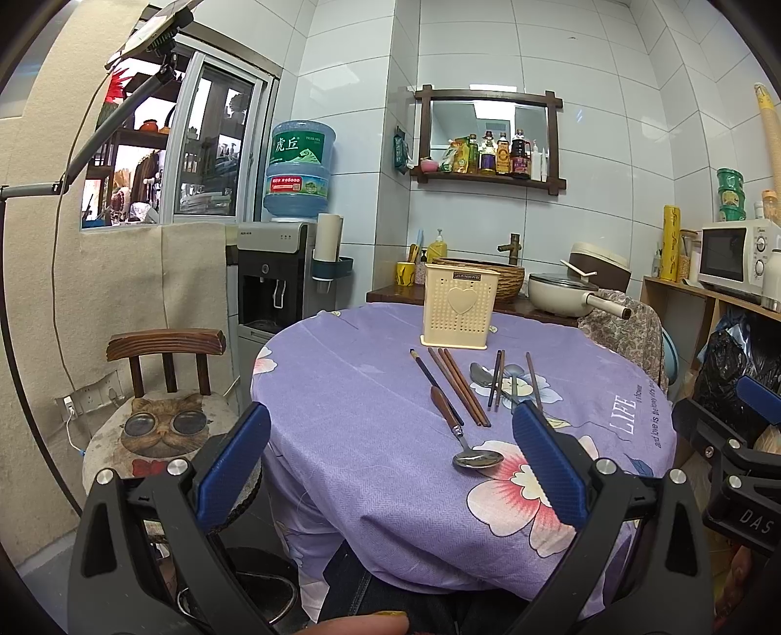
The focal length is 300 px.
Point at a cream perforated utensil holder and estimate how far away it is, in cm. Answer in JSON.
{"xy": [459, 294], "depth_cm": 55.0}
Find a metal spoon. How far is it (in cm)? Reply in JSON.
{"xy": [476, 459], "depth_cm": 24.4}
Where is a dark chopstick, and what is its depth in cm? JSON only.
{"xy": [413, 351], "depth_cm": 52.9}
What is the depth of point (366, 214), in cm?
114.6
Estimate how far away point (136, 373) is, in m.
0.422
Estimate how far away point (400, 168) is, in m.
1.181
